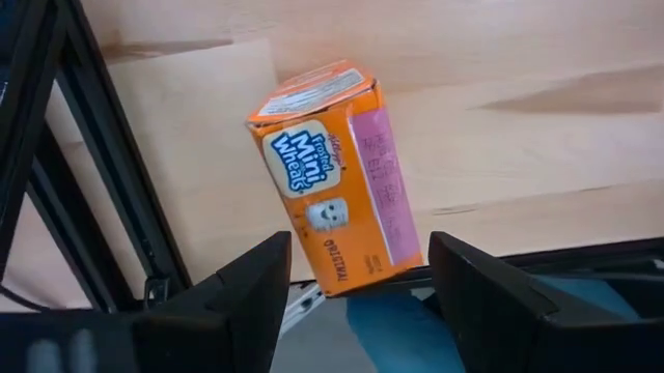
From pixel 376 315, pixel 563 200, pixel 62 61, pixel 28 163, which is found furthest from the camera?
pixel 376 315

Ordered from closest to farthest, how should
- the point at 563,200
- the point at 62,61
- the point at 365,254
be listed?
the point at 365,254
the point at 62,61
the point at 563,200

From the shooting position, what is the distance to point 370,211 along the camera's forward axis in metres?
0.11

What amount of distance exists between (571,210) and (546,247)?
35 millimetres

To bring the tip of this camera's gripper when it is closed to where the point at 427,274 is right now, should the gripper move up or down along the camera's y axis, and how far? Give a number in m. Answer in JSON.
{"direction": "down", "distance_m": 0.052}

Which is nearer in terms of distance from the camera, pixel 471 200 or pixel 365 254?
pixel 365 254

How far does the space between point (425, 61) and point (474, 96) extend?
41 mm

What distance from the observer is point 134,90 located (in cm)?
22.2

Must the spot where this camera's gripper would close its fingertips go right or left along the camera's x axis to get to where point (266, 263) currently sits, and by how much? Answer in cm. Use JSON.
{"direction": "left", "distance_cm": 2.6}

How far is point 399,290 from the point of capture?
28.9cm

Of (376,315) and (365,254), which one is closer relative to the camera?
(365,254)

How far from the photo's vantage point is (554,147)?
0.771ft

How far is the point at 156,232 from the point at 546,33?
299 millimetres

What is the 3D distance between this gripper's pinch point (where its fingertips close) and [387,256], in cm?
1.4

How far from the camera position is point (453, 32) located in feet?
0.67

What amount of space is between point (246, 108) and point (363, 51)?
0.09 metres

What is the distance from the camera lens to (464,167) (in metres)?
0.24

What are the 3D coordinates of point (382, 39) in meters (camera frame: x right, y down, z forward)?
(0.030, -0.092, 0.207)

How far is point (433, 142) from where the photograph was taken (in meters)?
0.23

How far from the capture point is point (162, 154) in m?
0.24

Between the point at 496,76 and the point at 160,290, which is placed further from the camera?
the point at 160,290

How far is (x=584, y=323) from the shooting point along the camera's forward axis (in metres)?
0.05

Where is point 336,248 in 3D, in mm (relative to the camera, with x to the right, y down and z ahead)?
(1, 21, 118)

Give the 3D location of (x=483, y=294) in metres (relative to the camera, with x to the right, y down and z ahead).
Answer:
(0.033, 0.023, 0.074)

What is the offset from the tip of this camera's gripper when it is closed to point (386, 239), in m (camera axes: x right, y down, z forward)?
(0.008, -0.001, 0.008)

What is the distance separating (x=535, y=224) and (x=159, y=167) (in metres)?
0.29

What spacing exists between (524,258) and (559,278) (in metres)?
0.04
